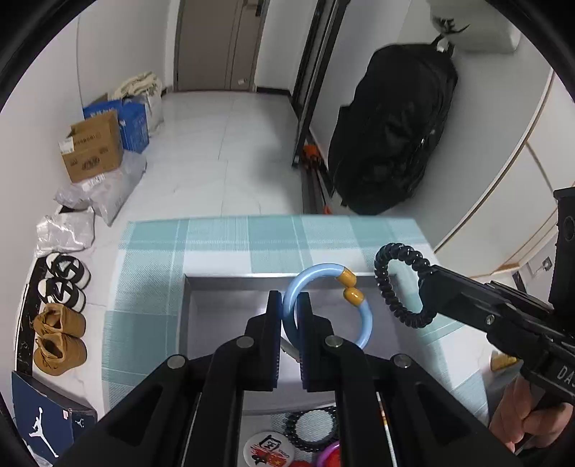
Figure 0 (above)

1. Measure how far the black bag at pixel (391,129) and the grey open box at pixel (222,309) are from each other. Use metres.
About 0.42 m.
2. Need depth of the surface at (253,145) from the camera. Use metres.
About 1.19 m.
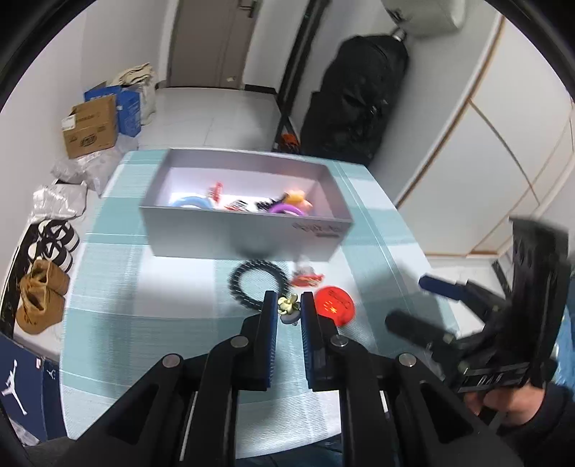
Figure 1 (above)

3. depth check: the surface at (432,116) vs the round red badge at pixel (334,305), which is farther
The surface at (432,116).
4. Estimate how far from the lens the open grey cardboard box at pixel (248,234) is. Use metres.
About 0.18 m.
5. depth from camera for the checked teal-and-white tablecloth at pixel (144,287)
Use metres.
About 0.16 m.
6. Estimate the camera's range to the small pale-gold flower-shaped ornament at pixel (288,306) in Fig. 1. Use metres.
About 0.12 m.
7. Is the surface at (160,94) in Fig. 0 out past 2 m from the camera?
No.
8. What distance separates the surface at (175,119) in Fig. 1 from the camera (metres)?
About 1.22 m.
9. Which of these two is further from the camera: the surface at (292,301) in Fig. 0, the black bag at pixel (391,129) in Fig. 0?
The black bag at pixel (391,129) in Fig. 0.
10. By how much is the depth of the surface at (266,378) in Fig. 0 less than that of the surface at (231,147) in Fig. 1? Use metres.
1.06 m.
